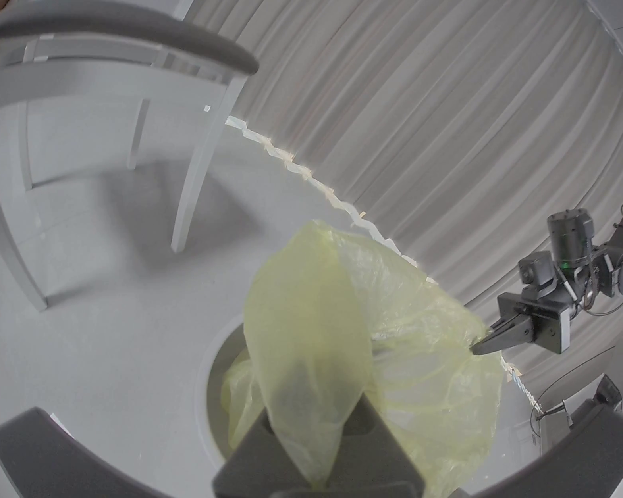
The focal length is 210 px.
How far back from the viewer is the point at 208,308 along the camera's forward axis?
16.48 inches

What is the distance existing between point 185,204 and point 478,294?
176.4 centimetres

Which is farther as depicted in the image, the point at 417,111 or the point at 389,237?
the point at 389,237

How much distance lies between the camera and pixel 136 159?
54.1 centimetres

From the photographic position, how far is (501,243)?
3.432ft

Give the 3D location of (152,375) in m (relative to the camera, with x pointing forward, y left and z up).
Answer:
(0.266, 0.277, -0.220)

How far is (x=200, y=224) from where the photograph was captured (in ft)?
1.827

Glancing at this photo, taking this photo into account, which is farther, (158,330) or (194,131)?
(194,131)

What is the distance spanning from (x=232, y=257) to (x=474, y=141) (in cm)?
135.6

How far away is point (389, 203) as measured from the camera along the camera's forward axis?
1233mm

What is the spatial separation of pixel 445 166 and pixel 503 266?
0.818m

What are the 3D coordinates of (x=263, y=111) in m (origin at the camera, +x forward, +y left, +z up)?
(1.212, 0.322, 0.926)

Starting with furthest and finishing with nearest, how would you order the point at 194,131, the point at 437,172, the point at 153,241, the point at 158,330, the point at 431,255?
the point at 431,255
the point at 437,172
the point at 194,131
the point at 153,241
the point at 158,330

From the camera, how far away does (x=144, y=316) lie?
0.322m

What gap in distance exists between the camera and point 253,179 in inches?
35.75

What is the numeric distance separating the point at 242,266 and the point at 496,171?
1419 millimetres

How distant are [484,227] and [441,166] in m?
0.482

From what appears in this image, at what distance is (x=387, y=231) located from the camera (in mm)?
1305

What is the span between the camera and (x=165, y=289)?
15.09 inches

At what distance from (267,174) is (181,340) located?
0.879m

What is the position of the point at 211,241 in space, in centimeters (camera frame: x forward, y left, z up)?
(54.5, 28.0, 2.2)

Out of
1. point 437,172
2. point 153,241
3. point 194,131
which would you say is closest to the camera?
point 153,241

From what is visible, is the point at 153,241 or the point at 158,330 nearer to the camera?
the point at 158,330
